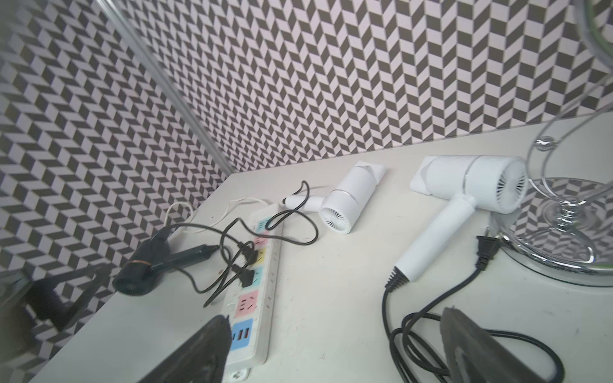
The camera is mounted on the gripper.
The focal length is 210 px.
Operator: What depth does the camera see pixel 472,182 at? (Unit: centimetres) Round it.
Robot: 27 cm
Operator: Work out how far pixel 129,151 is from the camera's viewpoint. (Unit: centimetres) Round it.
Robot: 63 cm
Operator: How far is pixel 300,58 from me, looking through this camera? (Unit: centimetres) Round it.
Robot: 51 cm
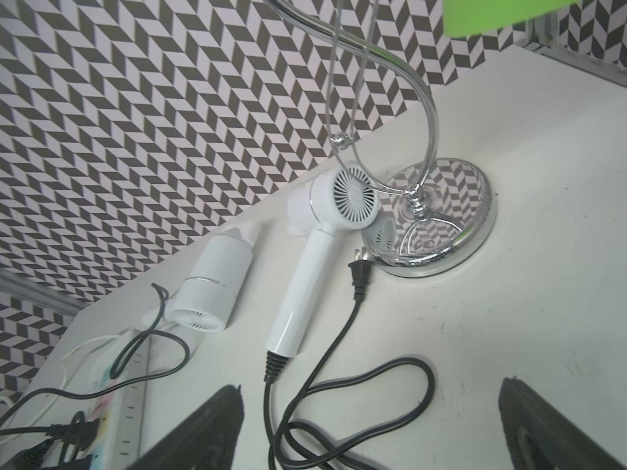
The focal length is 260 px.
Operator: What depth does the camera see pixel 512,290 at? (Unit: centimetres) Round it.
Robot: 18 cm
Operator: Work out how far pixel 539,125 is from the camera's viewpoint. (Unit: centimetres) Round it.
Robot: 26 cm
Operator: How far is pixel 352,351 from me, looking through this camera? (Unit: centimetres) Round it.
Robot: 23 cm
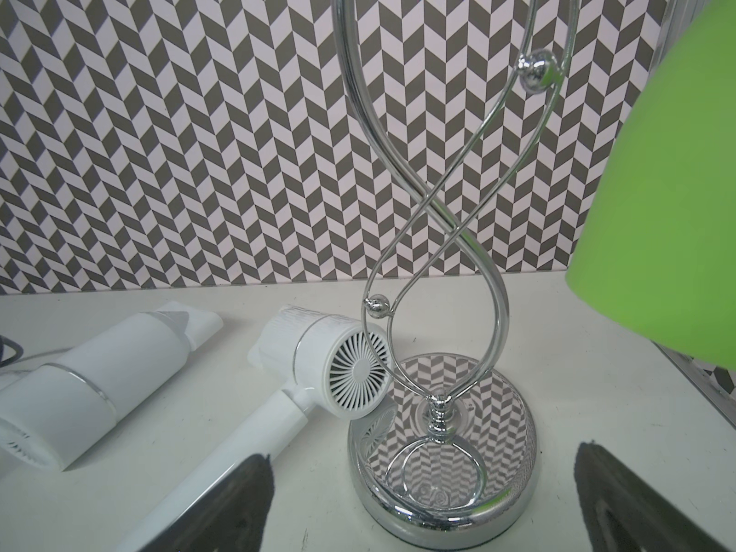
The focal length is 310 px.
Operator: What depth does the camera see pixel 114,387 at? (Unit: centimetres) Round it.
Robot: 26 cm
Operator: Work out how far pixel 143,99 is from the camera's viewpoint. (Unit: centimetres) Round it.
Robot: 42 cm
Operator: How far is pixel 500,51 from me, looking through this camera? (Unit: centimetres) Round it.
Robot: 37 cm
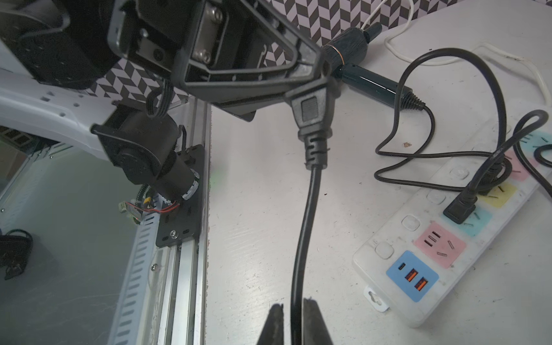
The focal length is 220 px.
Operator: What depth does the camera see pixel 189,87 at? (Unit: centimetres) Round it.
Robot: 14 cm
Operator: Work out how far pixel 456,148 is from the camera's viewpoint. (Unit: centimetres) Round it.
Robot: 31 cm
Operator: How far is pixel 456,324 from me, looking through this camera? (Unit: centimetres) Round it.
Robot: 19 cm
